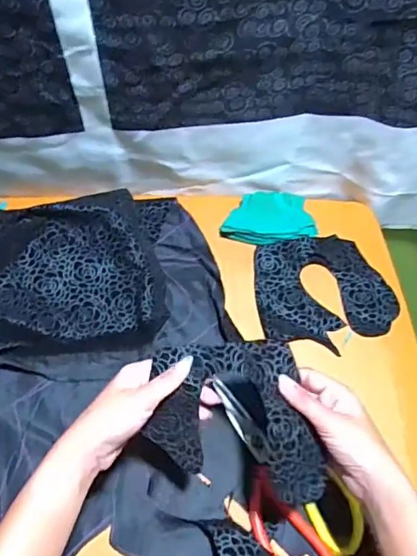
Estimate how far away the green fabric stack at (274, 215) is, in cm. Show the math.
Endpoints: (219, 230), (311, 216)
True span: about 12.3 cm
Span in the image = sqrt((311 - 219)^2 + (230 - 216)^2) = 93 px
Focal length: about 490 px
Distance from the camera = focal length * true span / span in the image = 490 * 12.3 / 93 = 64.8 cm
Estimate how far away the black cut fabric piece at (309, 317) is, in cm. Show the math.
Endpoints: (255, 300), (398, 300)
True span: about 17.7 cm
Span in the image = 398 - 255 = 143 px
Distance from the camera = focal length * true span / span in the image = 490 * 17.7 / 143 = 60.7 cm
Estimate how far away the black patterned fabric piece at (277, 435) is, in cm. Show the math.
Endpoints: (141, 432), (315, 432)
True span: about 15.0 cm
Span in the image = 315 - 141 = 174 px
Distance from the camera = focal length * true span / span in the image = 490 * 15.0 / 174 = 42.2 cm
